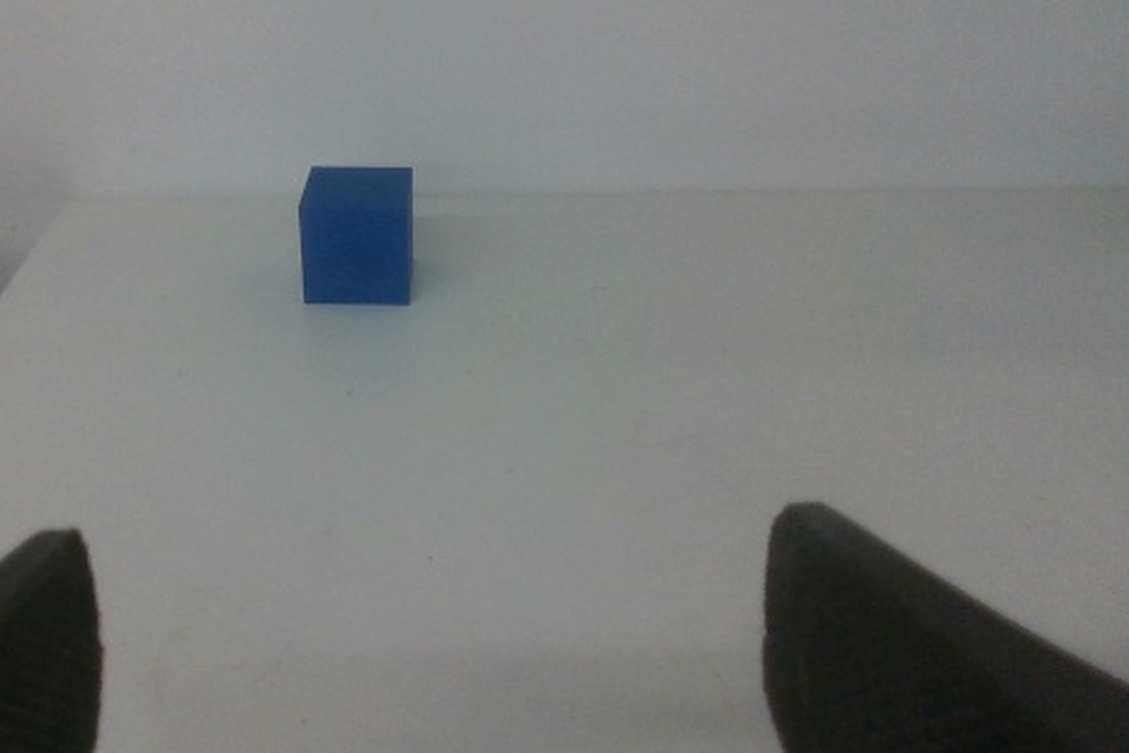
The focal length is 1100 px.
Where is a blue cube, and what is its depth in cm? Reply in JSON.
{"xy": [353, 210], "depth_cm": 50.5}
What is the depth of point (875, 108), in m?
0.627
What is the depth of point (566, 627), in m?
0.346
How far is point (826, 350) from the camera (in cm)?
49.0
